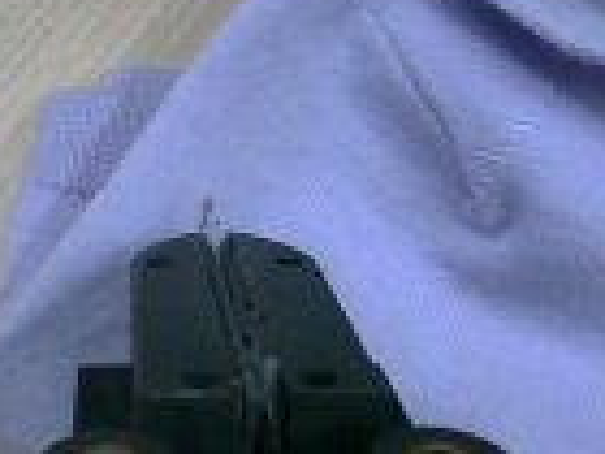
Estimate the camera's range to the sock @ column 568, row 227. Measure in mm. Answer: about 122mm
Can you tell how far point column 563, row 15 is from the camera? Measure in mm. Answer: about 120mm
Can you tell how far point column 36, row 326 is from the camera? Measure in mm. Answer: about 103mm
